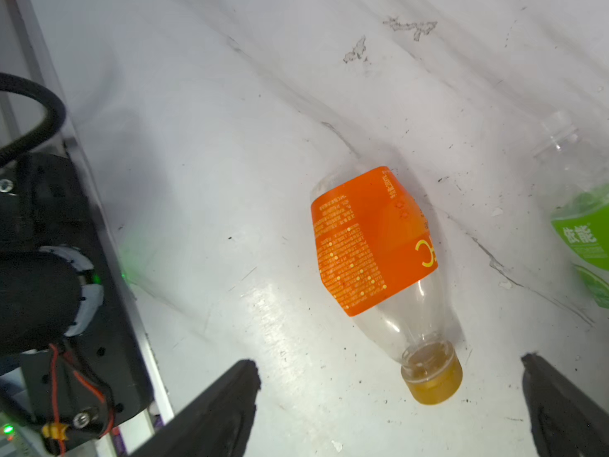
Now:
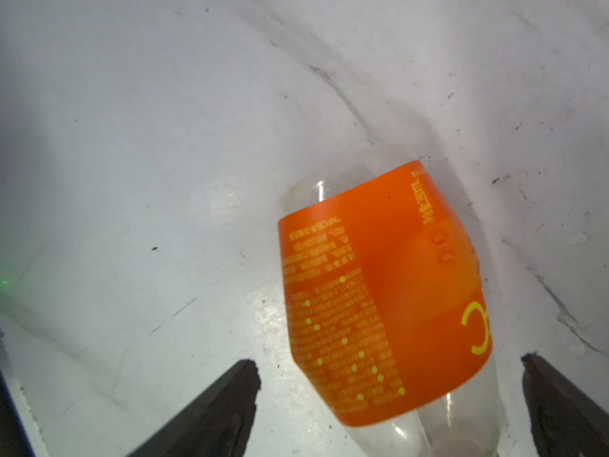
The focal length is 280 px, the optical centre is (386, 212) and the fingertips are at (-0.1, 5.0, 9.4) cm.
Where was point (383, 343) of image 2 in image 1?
[373, 263]
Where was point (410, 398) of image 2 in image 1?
[389, 289]
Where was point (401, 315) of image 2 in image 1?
[381, 247]
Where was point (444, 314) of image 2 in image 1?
[405, 244]
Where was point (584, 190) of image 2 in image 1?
[497, 181]
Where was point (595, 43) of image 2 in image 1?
[492, 93]
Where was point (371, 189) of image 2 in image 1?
[360, 180]
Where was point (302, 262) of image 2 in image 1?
[327, 221]
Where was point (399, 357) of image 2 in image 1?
[382, 269]
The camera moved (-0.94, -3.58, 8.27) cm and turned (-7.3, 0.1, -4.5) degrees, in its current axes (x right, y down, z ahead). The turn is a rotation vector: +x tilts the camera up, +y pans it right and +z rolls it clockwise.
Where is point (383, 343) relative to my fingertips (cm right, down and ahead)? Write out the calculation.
Same point in image 1: (373, 263)
Lens distortion: small
Corrected for the turn = (373, 263) rotated by (7.3, -0.1, 4.5) degrees = (370, 226)
Shift in y = 226 - 343 = -117 px
Pixels from centre = 226 - 212 = 14 px
Depth = (focal length * move down - pixels from centre * move ahead) / shift = (280 * (-3.58) - 14 * 8.27) / (-117) = (-1002.4 - 115.78) / (-117) = -1118.18 / (-117) = 9.6 cm
Right of the camera ~ -0.1 cm
Down from the camera ~ 4.2 cm
Offset = (right, down, depth) - fingertips = (-0.1, 4.2, 9.6) - (-0.1, 5.0, 9.4) = (0.0, -0.8, 0.2) cm
Between the fingers? maybe
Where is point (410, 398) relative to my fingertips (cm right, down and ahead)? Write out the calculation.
Same point in image 1: (389, 289)
Lens distortion: small
Corrected for the turn = (389, 289) rotated by (7.3, -0.1, 4.5) degrees = (384, 252)
Shift in y = 252 - 398 = -146 px
Pixels from centre = 252 - 212 = 40 px
Depth = (focal length * move down - pixels from centre * move ahead) / shift = (280 * (-3.58) - 40 * 8.27) / (-146) = (-1002.4 - 330.8) / (-146) = -1333.2 / (-146) = 9.1 cm
Right of the camera ~ 0.8 cm
Down from the camera ~ 5.7 cm
Offset = (right, down, depth) - fingertips = (0.8, 5.7, 9.1) - (-0.1, 5.0, 9.4) = (0.9, 0.7, -0.3) cm
Between the fingers? yes
